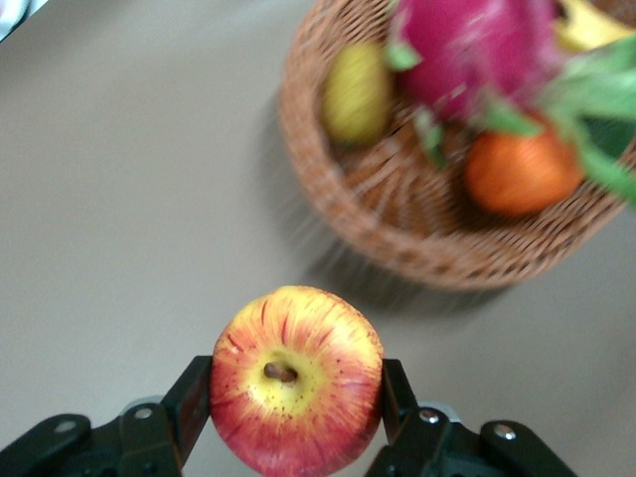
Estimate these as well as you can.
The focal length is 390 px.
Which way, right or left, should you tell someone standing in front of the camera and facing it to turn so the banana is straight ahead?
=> left
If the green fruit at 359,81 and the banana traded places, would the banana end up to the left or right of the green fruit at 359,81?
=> left
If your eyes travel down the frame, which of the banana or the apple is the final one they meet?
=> the apple
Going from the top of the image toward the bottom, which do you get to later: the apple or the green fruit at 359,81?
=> the apple
